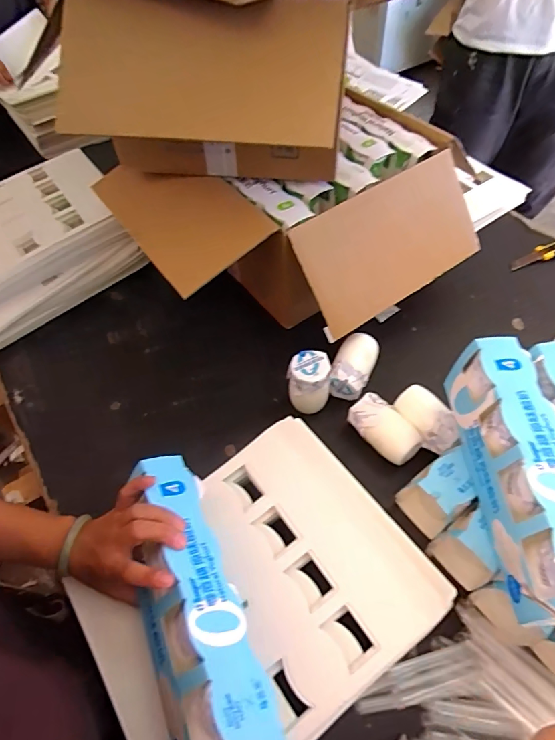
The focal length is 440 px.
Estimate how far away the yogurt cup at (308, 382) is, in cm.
63.8
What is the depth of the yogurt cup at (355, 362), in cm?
67.4
